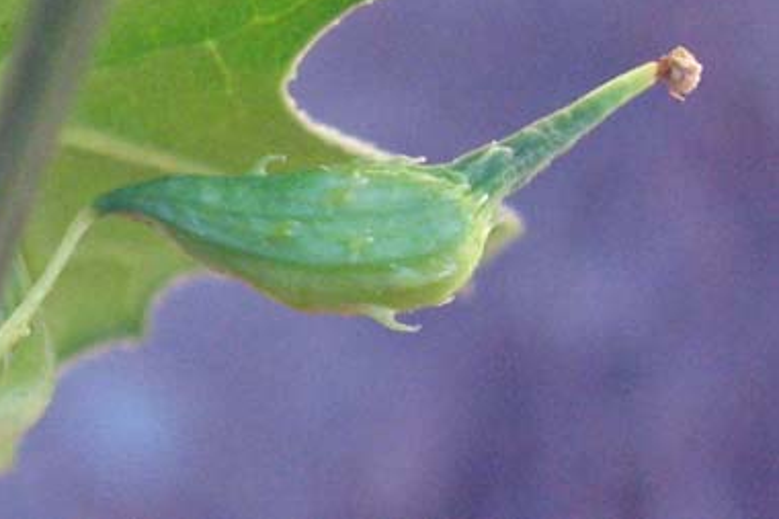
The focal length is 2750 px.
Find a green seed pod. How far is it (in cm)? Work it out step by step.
Location: (374, 214)
Endpoints: (99, 210), (693, 87)
Size in pixels = √((693 − 99)² + (210 − 87)²) = 607 px
Actual size ≈ 1.2 cm
Depth = focal length × actual size / size in pixels = 2750 × 1.2 / 607 = 5.4 cm
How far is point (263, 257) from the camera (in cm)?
5.4
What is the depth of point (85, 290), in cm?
7.1
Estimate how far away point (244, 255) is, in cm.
5.4
